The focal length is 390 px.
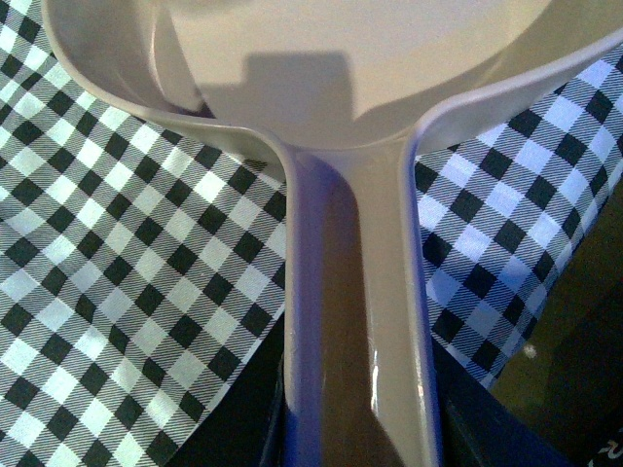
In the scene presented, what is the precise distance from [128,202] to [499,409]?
16.0 centimetres

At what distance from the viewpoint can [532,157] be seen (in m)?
0.152

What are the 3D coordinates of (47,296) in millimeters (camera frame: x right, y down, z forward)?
(-112, 24, 163)

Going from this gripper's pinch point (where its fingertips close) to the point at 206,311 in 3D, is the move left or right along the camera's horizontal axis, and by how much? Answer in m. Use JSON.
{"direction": "left", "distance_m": 0.051}

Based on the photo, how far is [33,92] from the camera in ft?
0.623

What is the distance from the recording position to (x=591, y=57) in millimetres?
85

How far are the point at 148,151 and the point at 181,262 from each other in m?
0.055

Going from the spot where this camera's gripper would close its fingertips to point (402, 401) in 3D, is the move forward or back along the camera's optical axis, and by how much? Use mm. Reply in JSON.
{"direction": "back", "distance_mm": 26}

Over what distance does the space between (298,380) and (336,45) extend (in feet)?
0.477

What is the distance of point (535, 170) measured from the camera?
15.2 centimetres

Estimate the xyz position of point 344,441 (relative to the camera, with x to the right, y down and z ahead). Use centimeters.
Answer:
(0.7, 4.3, 8.1)

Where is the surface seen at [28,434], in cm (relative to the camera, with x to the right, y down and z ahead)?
(-11.3, 7.9, 15.5)

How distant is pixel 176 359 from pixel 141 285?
0.113ft

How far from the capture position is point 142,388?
0.153 m

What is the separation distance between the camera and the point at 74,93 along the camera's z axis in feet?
0.619

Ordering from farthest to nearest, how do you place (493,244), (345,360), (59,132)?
(59,132), (493,244), (345,360)

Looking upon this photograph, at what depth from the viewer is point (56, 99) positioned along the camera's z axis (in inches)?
7.40

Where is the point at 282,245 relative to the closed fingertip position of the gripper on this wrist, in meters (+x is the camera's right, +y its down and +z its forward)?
(-0.020, -0.019, 0.056)

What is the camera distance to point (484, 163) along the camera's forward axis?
0.153 meters

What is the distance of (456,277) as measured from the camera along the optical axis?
0.149m

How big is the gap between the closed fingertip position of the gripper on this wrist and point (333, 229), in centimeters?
2.4

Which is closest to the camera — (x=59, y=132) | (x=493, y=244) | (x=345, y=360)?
(x=345, y=360)

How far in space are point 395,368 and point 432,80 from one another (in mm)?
123

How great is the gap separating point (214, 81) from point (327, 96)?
52 millimetres

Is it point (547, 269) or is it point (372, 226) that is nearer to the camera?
point (372, 226)
